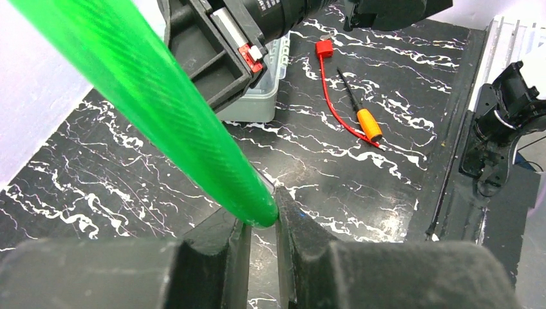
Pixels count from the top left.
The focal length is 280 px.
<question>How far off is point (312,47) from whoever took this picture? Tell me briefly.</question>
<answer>Roughly 24.1 in.</answer>
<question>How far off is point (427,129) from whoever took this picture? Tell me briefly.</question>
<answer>Roughly 20.0 in.</answer>
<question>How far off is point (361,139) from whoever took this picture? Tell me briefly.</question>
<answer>Roughly 20.1 in.</answer>
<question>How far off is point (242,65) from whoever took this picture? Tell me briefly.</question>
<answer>Roughly 7.4 in.</answer>
